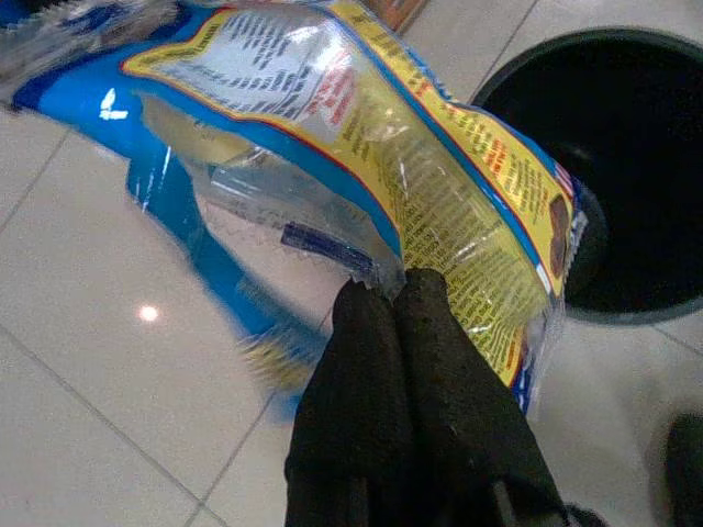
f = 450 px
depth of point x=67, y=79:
0.110 metres
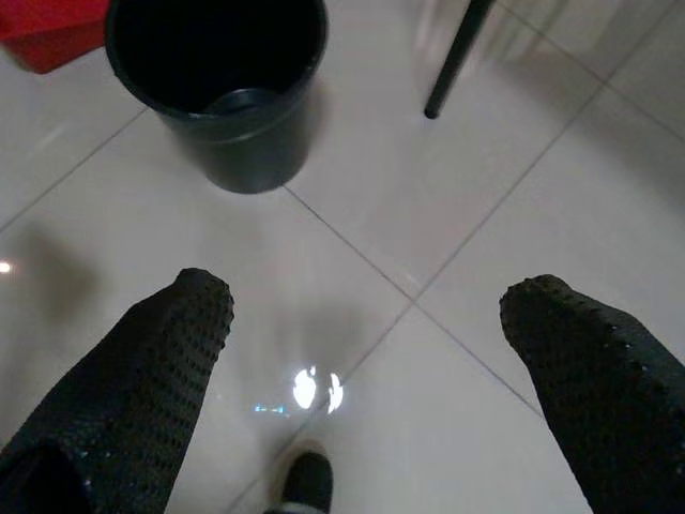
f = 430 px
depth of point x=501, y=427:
0.656 metres
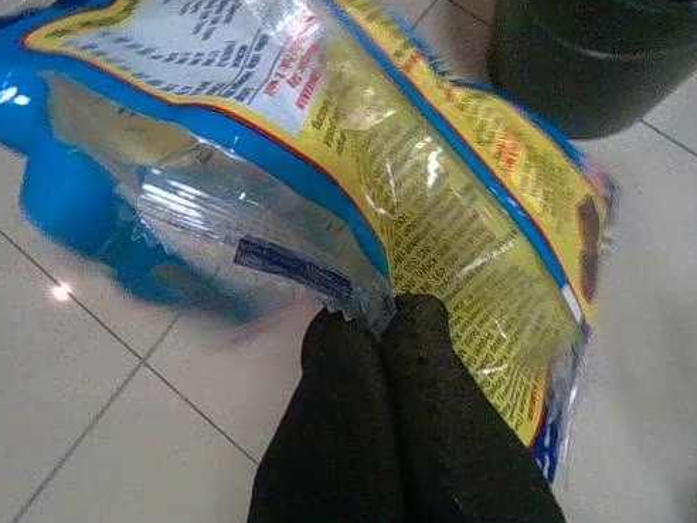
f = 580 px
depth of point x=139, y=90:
0.100 metres
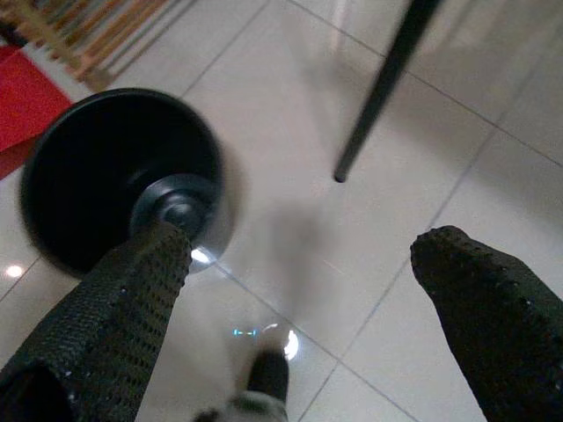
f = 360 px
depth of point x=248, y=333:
0.653 metres
